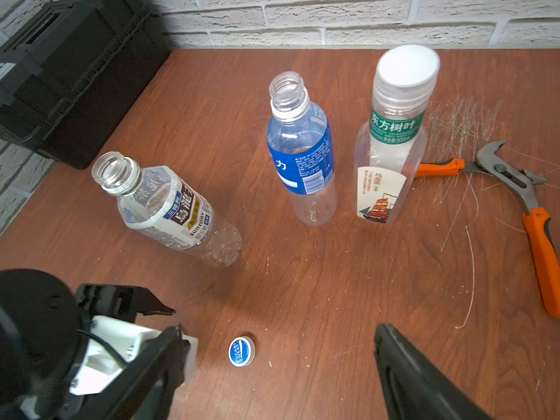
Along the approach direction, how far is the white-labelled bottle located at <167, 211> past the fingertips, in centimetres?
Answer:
It's 12.5 centimetres.
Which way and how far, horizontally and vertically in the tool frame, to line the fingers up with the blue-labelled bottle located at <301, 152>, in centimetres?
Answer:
Shift 1.7 centimetres to the right and 3.6 centimetres up.
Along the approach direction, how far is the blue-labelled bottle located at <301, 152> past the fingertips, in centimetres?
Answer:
It's 13.7 centimetres.
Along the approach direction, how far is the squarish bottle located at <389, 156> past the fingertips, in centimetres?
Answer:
It's 14.0 centimetres.
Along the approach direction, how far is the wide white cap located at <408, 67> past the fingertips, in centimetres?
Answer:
It's 12.1 centimetres.
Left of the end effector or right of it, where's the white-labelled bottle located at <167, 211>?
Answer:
Left for the white-labelled bottle located at <167, 211>.
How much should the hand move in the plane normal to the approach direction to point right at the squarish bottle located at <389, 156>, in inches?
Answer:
In gripper coordinates, pointing the fingers straight at the squarish bottle located at <389, 156> calls for a shift of 3.7 inches to the right and 1.3 inches up.
